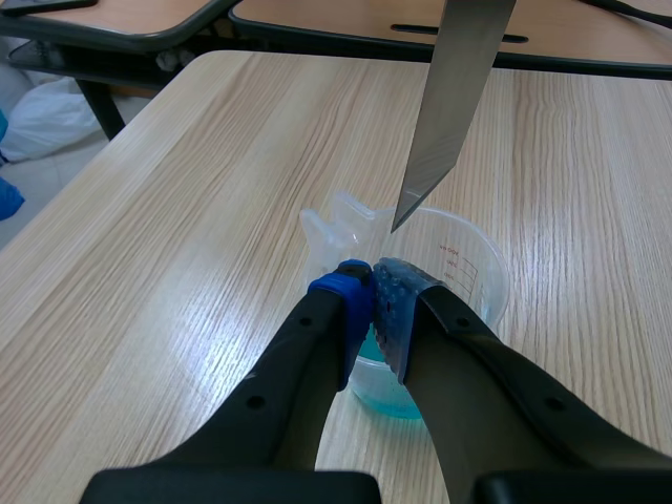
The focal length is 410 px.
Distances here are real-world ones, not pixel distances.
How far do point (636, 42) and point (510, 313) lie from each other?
443 millimetres

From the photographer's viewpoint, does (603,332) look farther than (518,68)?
No

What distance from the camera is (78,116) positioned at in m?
1.745

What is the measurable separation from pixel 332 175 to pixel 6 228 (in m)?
1.669

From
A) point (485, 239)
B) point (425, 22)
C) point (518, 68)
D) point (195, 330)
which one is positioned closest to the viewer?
point (485, 239)

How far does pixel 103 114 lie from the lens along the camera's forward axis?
1.277 metres

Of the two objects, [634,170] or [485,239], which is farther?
[634,170]

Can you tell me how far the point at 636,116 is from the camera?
404 mm

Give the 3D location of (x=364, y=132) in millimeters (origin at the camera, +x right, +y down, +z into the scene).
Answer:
(25, -128, 411)

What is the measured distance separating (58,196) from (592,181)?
476 millimetres

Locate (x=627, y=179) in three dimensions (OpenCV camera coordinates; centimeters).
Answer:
(24.5, -7.0, 34.8)

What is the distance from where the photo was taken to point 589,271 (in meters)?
0.291

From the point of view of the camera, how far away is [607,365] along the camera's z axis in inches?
9.75

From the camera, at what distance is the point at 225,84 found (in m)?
0.490

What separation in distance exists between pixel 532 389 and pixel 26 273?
37.9 cm

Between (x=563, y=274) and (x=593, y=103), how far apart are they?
0.240 meters

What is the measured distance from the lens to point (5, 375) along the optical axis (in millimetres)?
268

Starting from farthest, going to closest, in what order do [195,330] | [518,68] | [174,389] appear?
[518,68] > [195,330] > [174,389]

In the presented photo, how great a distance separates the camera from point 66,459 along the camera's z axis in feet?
0.764

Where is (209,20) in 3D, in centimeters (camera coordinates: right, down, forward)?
(-21.8, -40.2, 68.3)

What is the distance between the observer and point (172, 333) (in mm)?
281

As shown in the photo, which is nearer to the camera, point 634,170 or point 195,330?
point 195,330

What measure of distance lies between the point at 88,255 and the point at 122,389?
0.129 m
